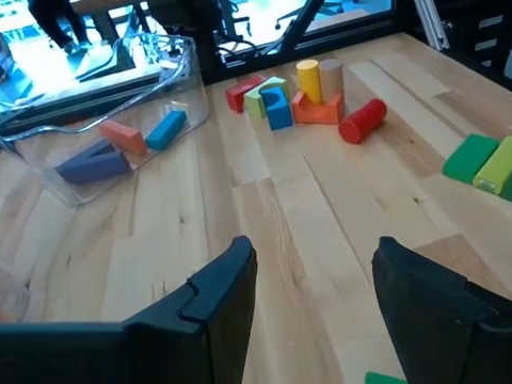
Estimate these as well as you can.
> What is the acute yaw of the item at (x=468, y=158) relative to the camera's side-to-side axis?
42°
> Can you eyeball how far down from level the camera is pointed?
40°
